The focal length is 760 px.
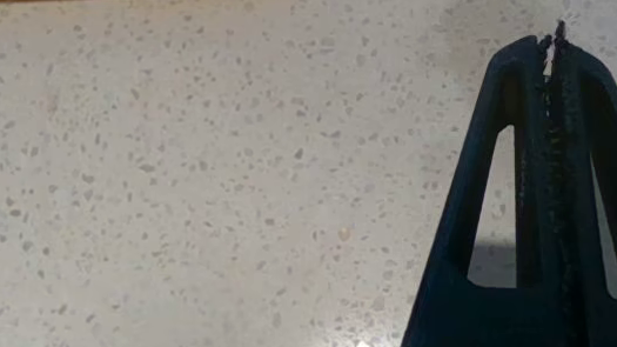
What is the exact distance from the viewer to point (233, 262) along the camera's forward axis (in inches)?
12.47

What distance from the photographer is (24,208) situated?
1.105ft

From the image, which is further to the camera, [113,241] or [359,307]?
[113,241]

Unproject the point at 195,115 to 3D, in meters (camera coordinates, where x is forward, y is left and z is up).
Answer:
(0.329, 0.045, 0.025)

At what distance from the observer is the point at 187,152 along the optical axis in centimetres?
32.7

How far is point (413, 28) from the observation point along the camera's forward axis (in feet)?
1.04

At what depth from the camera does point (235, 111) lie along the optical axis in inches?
12.84

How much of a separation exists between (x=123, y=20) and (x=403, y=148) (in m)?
0.13

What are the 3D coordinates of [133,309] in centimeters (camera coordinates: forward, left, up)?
(32.2, 6.6, -5.3)

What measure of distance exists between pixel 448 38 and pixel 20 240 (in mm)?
192

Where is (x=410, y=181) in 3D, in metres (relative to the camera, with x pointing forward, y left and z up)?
(0.308, -0.042, -0.003)

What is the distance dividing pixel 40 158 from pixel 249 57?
94 mm

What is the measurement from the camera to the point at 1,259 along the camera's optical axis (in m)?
0.34

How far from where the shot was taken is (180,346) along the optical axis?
0.32 metres

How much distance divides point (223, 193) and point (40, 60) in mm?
100

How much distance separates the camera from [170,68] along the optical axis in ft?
1.10

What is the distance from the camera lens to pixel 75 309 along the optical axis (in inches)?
12.84

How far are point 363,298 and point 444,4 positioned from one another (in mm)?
128

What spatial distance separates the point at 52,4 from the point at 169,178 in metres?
0.10
